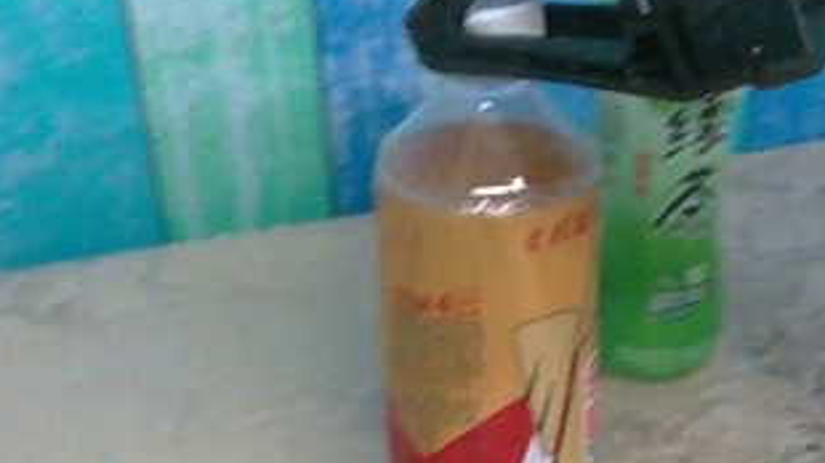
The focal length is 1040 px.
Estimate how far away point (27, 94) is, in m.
0.519
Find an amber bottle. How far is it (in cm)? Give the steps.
Location: (485, 352)
Edge pixels: (381, 328), (594, 328)
Size in pixels = 594 - 381 = 213 px
Real size: about 6.3 cm
Depth = focal length * real size / size in pixels = 1040 * 6.3 / 213 = 30.8 cm
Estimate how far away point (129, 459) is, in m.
0.407
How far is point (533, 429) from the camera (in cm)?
31.5
